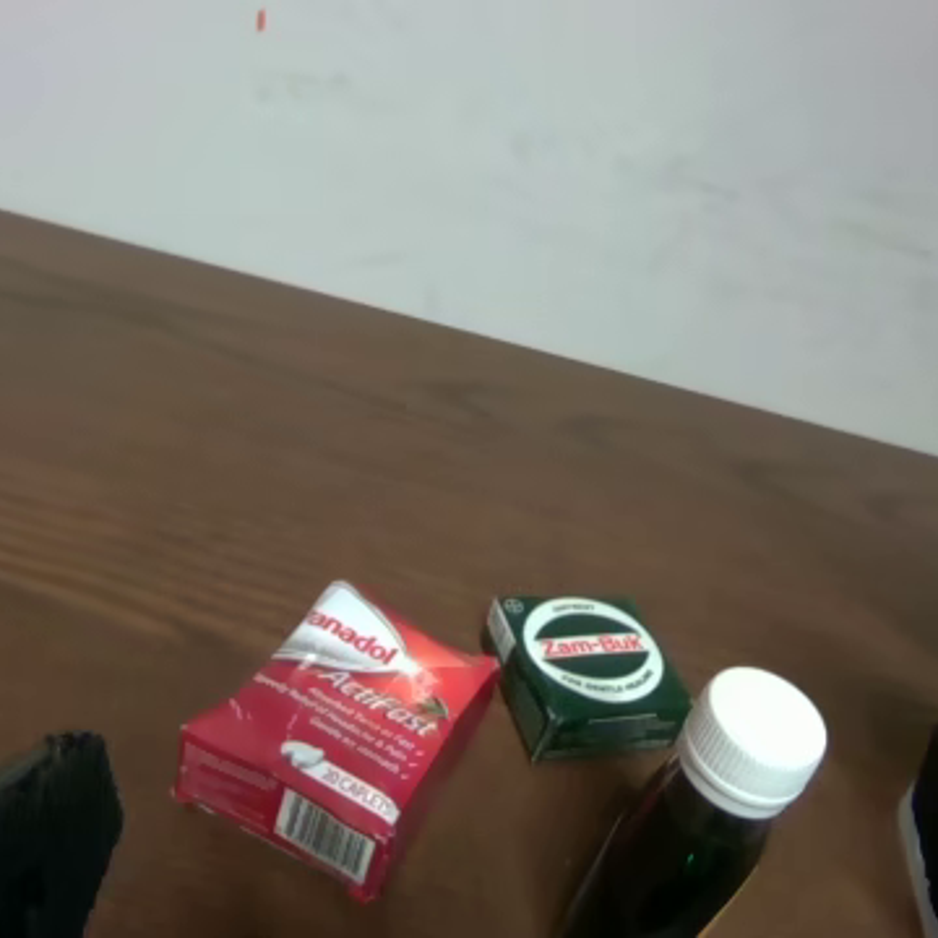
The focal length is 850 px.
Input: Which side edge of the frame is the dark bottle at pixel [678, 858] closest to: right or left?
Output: Right
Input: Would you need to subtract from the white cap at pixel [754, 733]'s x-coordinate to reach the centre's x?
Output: Yes
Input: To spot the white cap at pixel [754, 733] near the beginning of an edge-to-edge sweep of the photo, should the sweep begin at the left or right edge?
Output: Right
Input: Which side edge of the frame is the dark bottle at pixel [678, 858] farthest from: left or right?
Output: Left
